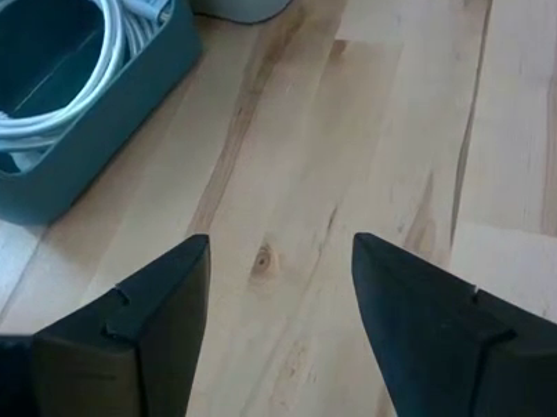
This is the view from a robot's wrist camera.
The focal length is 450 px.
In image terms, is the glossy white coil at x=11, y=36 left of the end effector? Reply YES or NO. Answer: YES
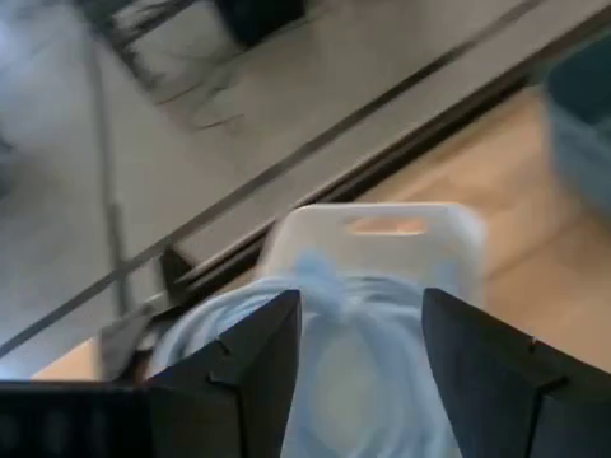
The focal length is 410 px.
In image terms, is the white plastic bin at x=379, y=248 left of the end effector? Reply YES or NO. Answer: NO
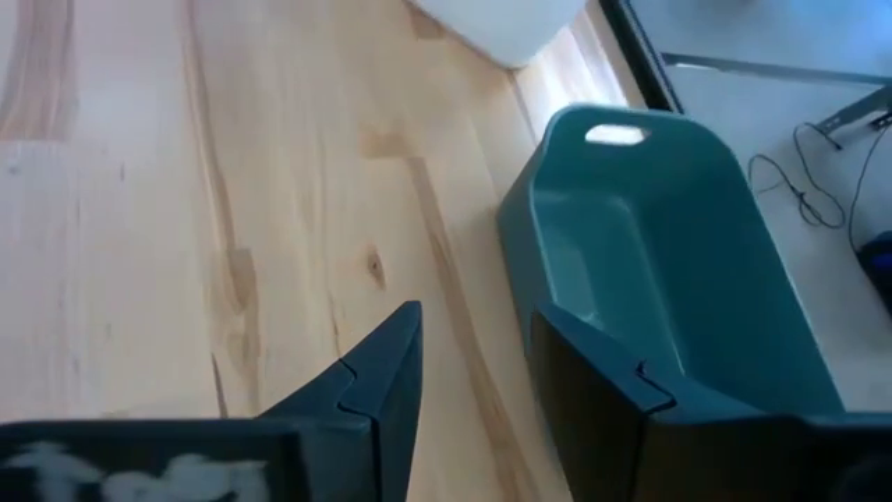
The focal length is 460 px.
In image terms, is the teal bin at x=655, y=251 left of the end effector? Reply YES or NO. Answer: NO
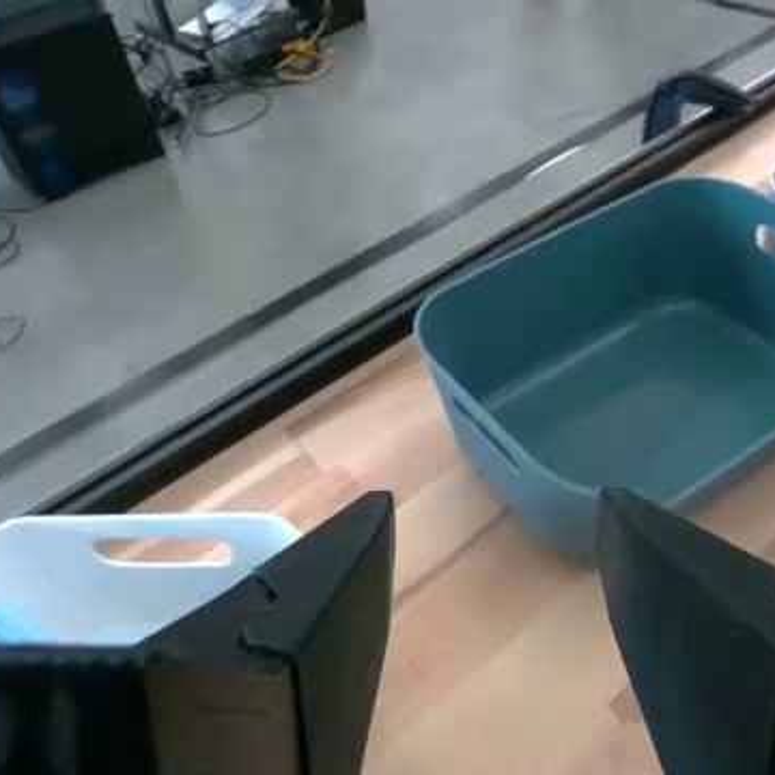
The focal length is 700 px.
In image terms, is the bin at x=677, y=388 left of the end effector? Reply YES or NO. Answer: NO
